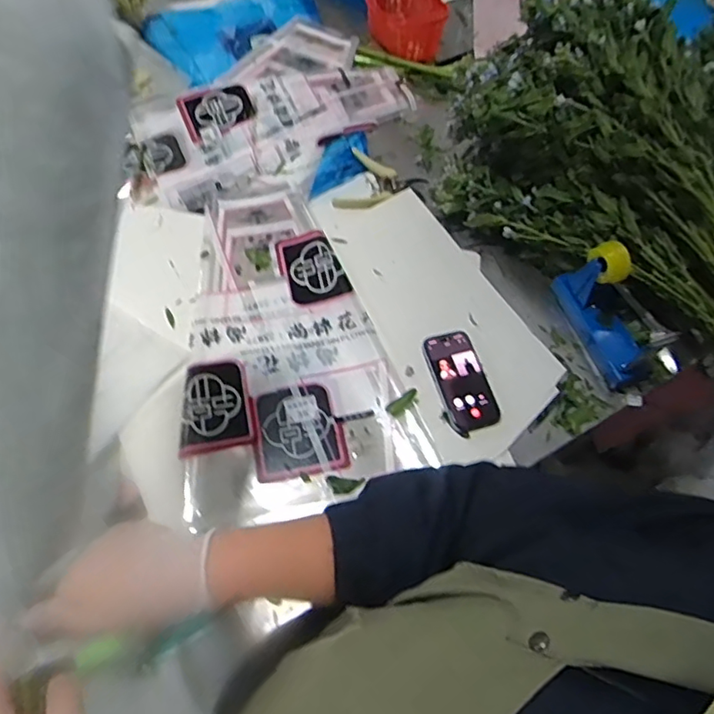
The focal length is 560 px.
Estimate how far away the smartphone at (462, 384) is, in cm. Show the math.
Opposite edges: (439, 335), (478, 430)
Physical span across the line of sight: about 14.7 cm
Span in pixels = sqrt((478 - 439)^2 + (430 - 335)^2) = 103 px
Depth = focal length * physical span / span in pixels = 560 * 14.7 / 103 = 79.9 cm
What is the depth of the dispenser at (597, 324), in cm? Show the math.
Opposite edges: (580, 267), (643, 376)
Physical span across the line of sight: about 17.9 cm
Span in pixels = sqrt((643 - 580)^2 + (376 - 267)^2) = 126 px
Depth = focal length * physical span / span in pixels = 560 * 17.9 / 126 = 79.6 cm
